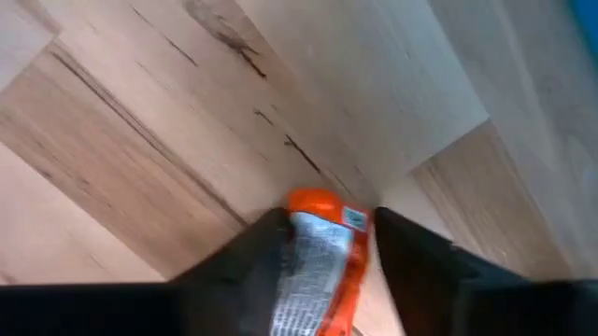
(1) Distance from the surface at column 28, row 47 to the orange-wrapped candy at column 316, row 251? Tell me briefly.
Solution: Close to 10.5cm.
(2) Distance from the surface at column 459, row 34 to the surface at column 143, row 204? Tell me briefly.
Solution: Close to 11.8cm.
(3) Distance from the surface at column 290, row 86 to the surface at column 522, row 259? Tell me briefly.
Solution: Close to 11.5cm.
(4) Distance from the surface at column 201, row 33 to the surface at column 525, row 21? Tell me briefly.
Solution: Close to 9.6cm.
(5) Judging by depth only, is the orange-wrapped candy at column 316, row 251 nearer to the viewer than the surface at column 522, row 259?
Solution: yes
